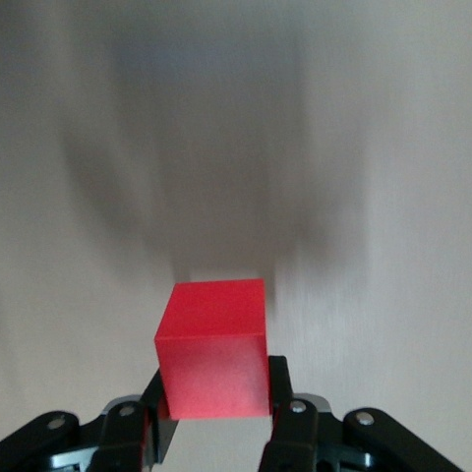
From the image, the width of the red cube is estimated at 35 millimeters.
